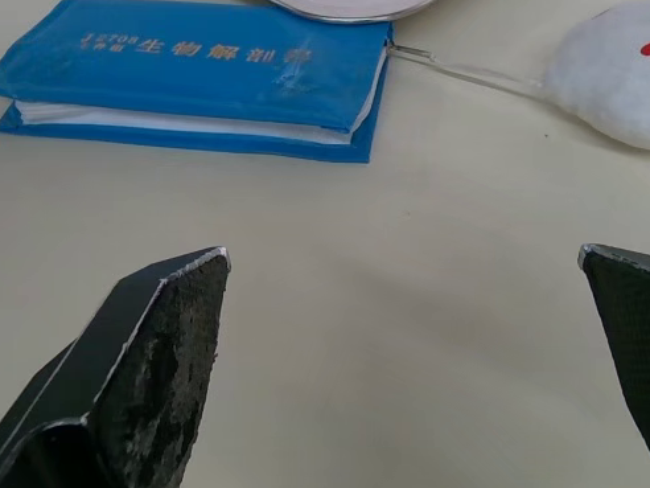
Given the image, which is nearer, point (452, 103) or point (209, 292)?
point (209, 292)

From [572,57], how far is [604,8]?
0.062m

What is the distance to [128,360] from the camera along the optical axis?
0.063 meters

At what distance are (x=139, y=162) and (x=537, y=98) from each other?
0.557 feet

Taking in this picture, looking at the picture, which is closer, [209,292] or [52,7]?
[209,292]

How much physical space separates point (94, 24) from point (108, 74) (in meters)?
0.048

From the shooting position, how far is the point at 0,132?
9.30 inches

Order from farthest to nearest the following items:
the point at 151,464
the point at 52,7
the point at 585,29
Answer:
1. the point at 52,7
2. the point at 585,29
3. the point at 151,464

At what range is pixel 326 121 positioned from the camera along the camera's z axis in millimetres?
199

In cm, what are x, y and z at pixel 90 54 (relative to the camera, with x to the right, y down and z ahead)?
(-10.8, -8.7, 23.9)

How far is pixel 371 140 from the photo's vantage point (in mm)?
208

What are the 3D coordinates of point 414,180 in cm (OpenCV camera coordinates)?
(3.4, -2.5, 19.5)

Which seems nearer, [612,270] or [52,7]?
[612,270]

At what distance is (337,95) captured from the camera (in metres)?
0.207

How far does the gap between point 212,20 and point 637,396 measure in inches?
9.44

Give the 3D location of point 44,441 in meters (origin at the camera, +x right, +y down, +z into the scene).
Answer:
(-0.030, 0.021, 0.056)

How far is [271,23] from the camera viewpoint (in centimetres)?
24.5

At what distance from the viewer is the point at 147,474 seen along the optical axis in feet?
0.218

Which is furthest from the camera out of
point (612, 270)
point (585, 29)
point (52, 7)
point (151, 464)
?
point (52, 7)

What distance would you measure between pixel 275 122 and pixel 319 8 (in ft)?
0.262

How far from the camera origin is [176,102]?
21.3 cm

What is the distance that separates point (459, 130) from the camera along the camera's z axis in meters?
0.207
